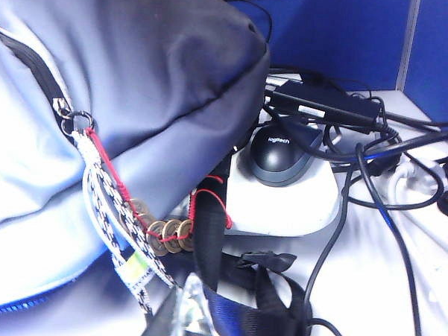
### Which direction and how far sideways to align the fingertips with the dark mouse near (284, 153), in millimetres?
71 millimetres right

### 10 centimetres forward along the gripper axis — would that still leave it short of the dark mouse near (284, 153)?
yes

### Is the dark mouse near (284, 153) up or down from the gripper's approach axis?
down

